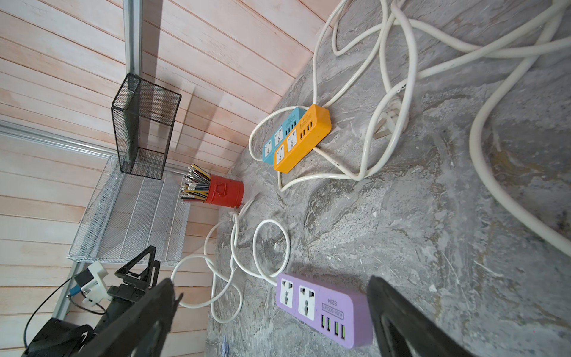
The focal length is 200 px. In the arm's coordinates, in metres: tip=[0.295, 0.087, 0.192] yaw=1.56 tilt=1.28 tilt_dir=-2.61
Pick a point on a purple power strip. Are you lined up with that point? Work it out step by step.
Purple power strip: pixel (330, 308)
Spot straight below the gripper: (454, 293)
Gap right in the picture ≈ -0.123 m
Gap up in the picture ≈ -0.015 m
Picture right, in the arm's axes = (cos(yaw), sin(yaw)) = (cos(1.56), sin(1.56)) = (0.011, 1.000)
Picture up, in the arm's axes = (-sin(yaw), cos(yaw)) = (-1.000, 0.011)
Move = gap right × picture right + gap up × picture up = -0.123 × (0.011, 1.000) + (-0.015) × (-1.000, 0.011) = (0.014, -0.123) m
Goal = tip + move = (0.295, 0.087) + (0.014, -0.123) = (0.309, -0.036) m
Distance to move = √(0.014² + (-0.123)²) = 0.124 m
Lined up (within 0.02 m)? 0.124 ≥ 0.02, so no
